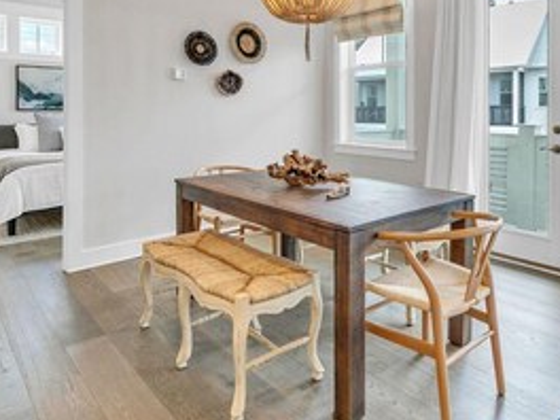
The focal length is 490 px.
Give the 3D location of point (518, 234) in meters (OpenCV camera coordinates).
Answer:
(1.69, 0.15, 3.30)

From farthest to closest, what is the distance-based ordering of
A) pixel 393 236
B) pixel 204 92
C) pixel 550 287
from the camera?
pixel 204 92, pixel 550 287, pixel 393 236

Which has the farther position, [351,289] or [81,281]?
[81,281]

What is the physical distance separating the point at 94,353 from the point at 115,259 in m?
1.36

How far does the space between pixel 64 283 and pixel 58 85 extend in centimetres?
420

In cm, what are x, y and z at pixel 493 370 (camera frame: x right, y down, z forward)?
(93, 66, 214)

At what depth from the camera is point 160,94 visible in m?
3.76

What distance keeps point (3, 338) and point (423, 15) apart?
3377mm

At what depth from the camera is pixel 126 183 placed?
12.3 feet

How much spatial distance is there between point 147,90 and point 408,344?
2776 mm

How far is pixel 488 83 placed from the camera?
3276 millimetres

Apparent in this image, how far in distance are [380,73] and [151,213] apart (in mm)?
2241

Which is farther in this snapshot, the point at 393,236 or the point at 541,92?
the point at 541,92

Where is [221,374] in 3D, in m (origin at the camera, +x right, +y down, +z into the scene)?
(-0.22, 0.65, 2.23)

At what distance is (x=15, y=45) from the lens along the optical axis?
6.34m

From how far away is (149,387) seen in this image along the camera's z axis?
2177mm

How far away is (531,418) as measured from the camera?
1824 millimetres

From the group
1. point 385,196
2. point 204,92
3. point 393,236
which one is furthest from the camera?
point 204,92

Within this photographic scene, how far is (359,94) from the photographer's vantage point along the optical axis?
441 cm

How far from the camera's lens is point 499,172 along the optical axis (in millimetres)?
3387

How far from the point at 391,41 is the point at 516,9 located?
3.86 feet

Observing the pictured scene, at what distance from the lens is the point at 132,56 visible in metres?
3.57

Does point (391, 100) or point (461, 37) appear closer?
point (461, 37)
